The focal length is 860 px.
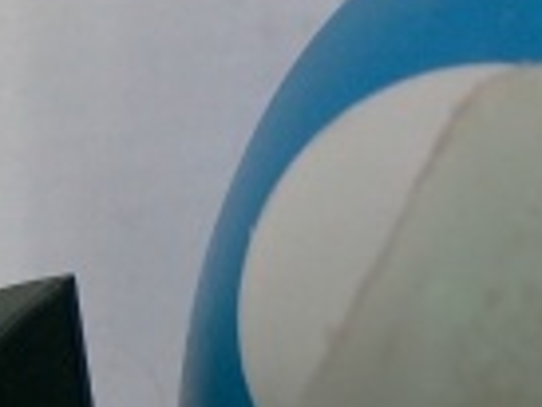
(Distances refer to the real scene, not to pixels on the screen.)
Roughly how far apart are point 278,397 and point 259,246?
1.0 centimetres

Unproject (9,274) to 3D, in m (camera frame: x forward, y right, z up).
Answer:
(0.267, -0.075, -0.022)

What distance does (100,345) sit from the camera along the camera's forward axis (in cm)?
26.2

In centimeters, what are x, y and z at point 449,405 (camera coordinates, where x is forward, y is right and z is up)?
(4.5, 1.0, -1.1)

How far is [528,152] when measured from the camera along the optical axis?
42mm

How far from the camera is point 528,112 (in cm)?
4.3

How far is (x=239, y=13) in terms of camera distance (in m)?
0.251

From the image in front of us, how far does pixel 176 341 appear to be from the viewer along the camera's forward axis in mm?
257

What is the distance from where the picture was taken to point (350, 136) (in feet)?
0.171

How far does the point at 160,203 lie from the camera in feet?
0.844

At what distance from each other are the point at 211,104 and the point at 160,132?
0.017 meters

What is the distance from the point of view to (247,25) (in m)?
0.251

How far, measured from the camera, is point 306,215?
0.053 m

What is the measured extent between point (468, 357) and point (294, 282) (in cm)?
1.2

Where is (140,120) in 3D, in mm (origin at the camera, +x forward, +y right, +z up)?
(258, -36, 23)

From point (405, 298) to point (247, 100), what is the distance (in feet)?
0.687
